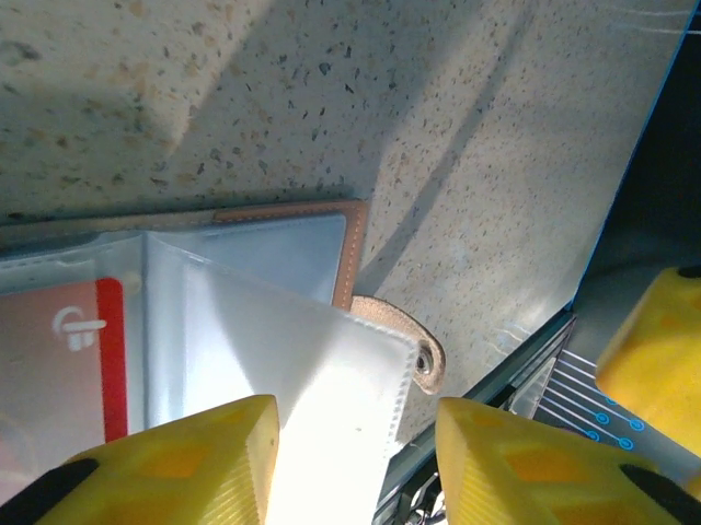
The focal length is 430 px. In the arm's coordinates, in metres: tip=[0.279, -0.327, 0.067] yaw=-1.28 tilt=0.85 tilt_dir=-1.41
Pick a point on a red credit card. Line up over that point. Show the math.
Red credit card: pixel (61, 352)
Spot straight below the gripper: (348, 412)
Offset right in the image ≈ -0.039 m
Offset up in the image ≈ 0.018 m
Image right, in the arm's axes = (cos(yaw), sin(yaw)) = (cos(-1.28), sin(-1.28)) = (0.287, -0.958)
Image up, in the arm's axes = (-sin(yaw), cos(yaw)) = (0.958, 0.287)
Move = offset right × image right + offset up × image up = -0.039 × (0.287, -0.958) + 0.018 × (0.958, 0.287) = (0.006, 0.043) m
Goal = tip + move = (0.279, -0.327) + (0.006, 0.043) = (0.285, -0.284) m
Distance to move = √(0.006² + 0.043²) = 0.043 m
Lined up to begin with (within 0.02 m)? 0.043 ≥ 0.02, so no
